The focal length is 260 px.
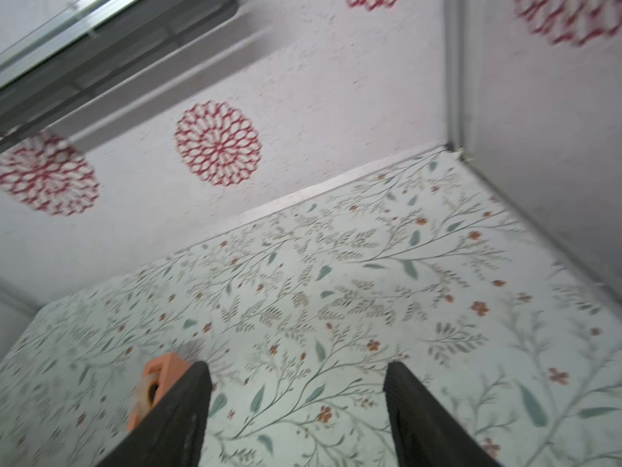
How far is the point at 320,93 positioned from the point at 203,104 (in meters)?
0.226

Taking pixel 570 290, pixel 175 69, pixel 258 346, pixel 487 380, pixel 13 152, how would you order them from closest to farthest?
1. pixel 487 380
2. pixel 570 290
3. pixel 258 346
4. pixel 175 69
5. pixel 13 152

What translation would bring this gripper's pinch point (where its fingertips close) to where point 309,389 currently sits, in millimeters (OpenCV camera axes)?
(1, 128, 224)

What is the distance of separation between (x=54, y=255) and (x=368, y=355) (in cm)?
81.4

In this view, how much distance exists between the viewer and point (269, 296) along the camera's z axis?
0.442 m

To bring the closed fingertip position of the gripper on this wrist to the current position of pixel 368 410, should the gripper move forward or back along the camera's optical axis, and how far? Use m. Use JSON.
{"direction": "forward", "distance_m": 0.190}

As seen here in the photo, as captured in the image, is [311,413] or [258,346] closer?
[311,413]

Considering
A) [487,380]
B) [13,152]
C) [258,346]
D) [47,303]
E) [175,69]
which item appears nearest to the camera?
[487,380]

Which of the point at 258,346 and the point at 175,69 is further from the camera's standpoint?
the point at 175,69

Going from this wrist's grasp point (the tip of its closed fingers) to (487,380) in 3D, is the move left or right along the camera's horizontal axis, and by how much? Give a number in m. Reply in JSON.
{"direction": "right", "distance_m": 0.178}

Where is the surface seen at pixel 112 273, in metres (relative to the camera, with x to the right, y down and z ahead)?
(-0.558, 0.102, 0.703)

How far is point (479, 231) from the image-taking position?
1.248 ft

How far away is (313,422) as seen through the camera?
0.296m

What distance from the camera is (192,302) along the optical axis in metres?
0.501

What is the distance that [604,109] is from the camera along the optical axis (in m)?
0.281

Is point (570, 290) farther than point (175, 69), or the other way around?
point (175, 69)

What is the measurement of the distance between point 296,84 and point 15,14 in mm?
437

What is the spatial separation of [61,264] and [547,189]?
105.8 centimetres

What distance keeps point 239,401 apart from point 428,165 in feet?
1.610

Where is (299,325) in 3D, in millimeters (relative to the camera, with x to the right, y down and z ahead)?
(-17, 126, 384)

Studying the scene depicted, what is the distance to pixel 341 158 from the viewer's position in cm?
58.2

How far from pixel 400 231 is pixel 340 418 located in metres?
0.265

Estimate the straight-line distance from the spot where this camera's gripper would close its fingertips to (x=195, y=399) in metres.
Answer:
0.036

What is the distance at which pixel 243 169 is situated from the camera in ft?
1.881

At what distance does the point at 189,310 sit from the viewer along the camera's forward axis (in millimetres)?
491

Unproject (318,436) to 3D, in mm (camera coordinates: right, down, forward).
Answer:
(7, 205, 286)

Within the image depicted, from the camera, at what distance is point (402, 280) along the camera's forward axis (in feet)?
1.229
